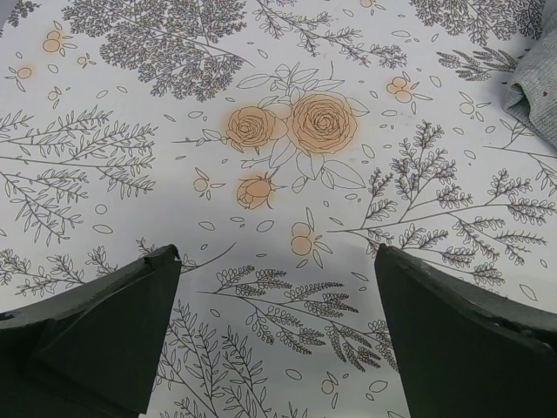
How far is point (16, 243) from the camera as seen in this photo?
0.180m

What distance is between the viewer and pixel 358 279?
0.560ft

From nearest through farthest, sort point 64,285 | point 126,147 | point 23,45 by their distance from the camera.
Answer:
point 64,285, point 126,147, point 23,45

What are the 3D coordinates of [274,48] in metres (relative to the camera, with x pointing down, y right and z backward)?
(-0.103, -0.004, -0.210)

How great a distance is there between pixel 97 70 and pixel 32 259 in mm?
117

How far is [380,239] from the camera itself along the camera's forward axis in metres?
0.176

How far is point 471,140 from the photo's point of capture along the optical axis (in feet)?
0.623

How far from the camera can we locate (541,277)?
16.9 centimetres

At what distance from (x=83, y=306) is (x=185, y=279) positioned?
92 millimetres

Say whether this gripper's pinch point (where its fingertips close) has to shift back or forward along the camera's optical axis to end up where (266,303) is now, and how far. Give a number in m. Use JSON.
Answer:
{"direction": "forward", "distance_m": 0.019}

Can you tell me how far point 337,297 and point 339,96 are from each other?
4.51 inches

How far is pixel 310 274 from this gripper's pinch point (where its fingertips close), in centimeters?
3.1

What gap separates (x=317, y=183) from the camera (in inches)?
7.29

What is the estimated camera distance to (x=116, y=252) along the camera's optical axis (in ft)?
0.583

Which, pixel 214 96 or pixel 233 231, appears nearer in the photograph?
pixel 233 231

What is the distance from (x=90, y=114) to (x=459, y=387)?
220mm

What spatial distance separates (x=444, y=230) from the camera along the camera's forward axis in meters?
0.176

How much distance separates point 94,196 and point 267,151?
0.323 ft

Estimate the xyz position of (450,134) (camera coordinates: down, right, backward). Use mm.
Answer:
(-45, 96, -191)

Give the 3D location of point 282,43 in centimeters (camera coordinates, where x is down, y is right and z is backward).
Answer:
(-10.6, 0.1, -21.1)

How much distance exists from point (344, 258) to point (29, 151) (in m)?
0.188

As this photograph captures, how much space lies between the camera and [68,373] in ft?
0.239

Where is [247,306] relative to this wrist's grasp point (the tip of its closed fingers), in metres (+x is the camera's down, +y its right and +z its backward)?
(0.028, -0.015, -0.019)

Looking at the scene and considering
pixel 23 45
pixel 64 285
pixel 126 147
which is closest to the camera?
pixel 64 285

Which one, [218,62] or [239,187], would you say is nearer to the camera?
[239,187]

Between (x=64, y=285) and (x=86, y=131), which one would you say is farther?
(x=86, y=131)

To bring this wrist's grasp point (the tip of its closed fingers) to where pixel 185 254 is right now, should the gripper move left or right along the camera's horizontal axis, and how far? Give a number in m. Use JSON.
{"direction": "left", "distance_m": 0.047}
